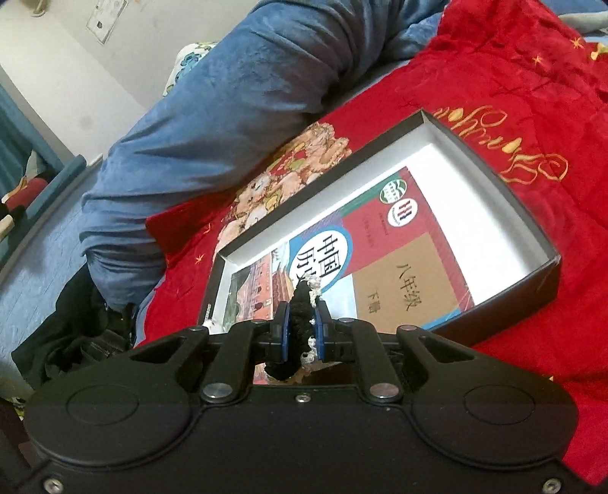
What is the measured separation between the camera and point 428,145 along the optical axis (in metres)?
0.264

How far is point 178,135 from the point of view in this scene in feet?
1.711

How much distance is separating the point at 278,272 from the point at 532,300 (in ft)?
0.831

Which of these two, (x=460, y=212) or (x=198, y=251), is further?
(x=198, y=251)

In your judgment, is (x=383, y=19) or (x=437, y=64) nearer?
(x=437, y=64)

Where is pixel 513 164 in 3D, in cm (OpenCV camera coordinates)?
(17.4, -6.2, 18.0)

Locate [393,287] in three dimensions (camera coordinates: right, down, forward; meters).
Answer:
(0.067, 0.035, 0.198)

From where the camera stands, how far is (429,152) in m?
0.258

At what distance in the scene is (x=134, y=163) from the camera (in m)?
0.552

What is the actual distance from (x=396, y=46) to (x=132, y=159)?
0.657 meters

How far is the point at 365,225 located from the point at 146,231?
0.537m

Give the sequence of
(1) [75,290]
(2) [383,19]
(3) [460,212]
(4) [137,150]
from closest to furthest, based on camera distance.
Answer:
1. (3) [460,212]
2. (2) [383,19]
3. (4) [137,150]
4. (1) [75,290]

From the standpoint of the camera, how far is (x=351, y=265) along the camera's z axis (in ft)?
0.801

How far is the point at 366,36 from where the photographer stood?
472 mm

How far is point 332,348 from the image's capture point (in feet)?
0.310

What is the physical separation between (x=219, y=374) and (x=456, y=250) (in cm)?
17.5

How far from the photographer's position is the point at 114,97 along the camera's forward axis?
3.487ft

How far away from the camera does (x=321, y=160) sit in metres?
0.432

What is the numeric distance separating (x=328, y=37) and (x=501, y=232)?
497 mm

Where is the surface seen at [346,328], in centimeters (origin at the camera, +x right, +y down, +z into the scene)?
(1.6, 3.2, 9.8)

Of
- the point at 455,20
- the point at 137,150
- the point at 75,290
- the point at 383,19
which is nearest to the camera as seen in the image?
the point at 455,20

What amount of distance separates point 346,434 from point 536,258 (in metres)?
0.154

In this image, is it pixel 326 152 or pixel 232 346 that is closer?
pixel 232 346
